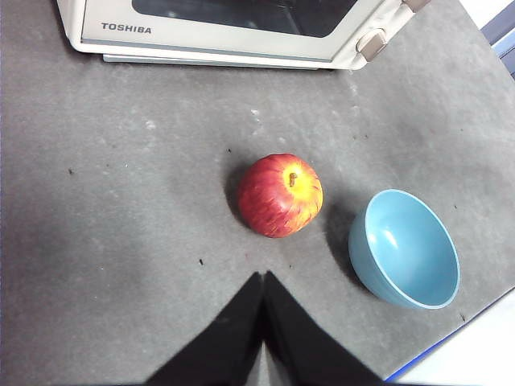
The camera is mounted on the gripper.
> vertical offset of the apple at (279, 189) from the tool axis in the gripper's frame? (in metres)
down 0.033
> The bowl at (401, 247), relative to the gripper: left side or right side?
right
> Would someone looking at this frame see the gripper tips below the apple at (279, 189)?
Yep.
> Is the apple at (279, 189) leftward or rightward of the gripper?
right
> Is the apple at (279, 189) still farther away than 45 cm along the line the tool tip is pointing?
Nope.
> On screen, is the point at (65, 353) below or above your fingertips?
Below.
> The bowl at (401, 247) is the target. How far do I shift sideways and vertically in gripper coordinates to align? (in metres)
right 0.157; down 0.134
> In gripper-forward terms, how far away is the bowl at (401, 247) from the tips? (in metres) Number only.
0.267
